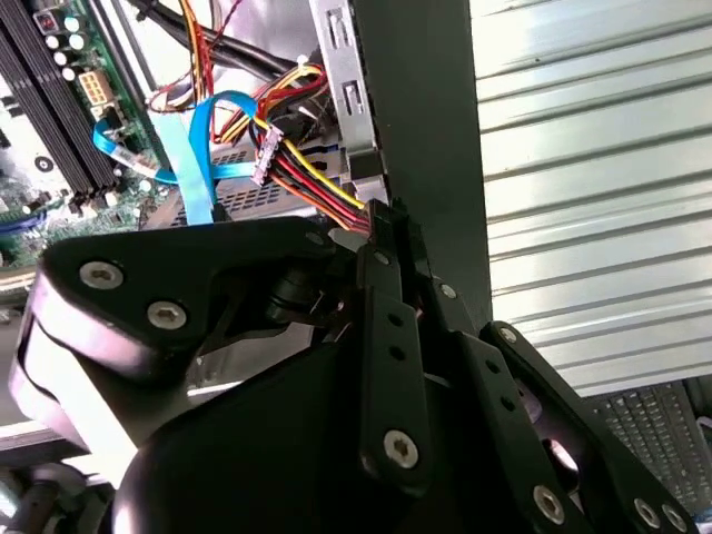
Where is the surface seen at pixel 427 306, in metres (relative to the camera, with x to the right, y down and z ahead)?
(0.020, 0.011, 0.118)

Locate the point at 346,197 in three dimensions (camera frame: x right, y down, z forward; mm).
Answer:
(-3, -27, 176)

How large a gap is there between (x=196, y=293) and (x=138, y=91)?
0.276 meters

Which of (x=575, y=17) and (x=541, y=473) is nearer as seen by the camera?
(x=541, y=473)

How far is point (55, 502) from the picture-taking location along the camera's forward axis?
531mm

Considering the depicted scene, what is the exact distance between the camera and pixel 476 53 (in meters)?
0.304

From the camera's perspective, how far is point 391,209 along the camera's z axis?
155 millimetres

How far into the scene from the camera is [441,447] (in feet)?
0.255

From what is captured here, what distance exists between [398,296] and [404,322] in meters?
0.015

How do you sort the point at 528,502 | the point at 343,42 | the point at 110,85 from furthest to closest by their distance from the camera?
the point at 110,85, the point at 343,42, the point at 528,502

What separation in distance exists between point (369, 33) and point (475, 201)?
7.3 cm

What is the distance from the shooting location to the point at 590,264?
0.406 m

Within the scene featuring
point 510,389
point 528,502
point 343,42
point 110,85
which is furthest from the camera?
point 110,85

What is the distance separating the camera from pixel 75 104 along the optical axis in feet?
0.938

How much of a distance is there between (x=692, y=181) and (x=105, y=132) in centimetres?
45.2

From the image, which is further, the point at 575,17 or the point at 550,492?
the point at 575,17

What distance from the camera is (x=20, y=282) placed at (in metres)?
0.352

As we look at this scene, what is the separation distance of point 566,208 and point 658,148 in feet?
0.262

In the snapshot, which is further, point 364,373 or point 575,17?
point 575,17

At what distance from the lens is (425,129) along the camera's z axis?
15.7cm

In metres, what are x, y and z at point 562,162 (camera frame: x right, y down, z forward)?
(0.167, -0.082, 0.351)

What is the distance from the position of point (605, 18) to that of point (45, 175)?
409mm

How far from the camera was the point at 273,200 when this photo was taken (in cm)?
21.9
